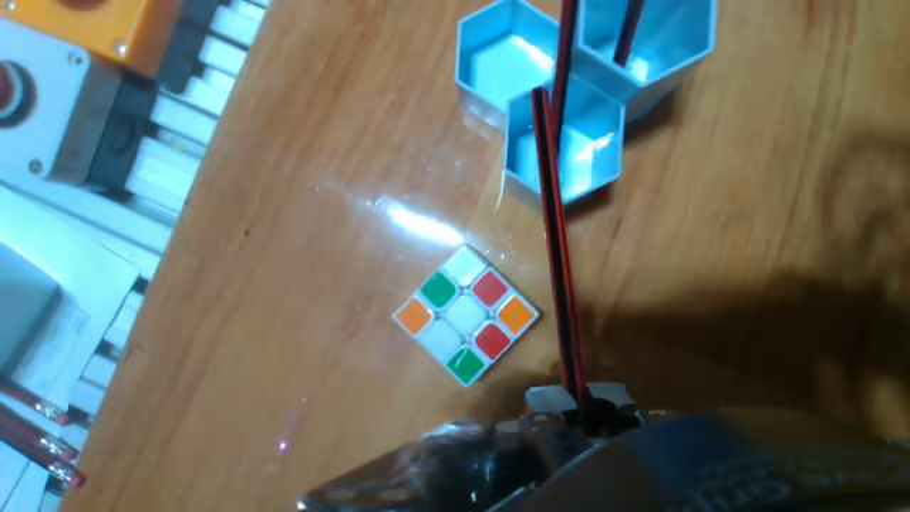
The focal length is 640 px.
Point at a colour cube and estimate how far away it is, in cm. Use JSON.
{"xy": [465, 315], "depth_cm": 33.2}
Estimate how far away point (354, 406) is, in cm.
39.1
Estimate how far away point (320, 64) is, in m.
0.393
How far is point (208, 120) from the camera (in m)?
0.398
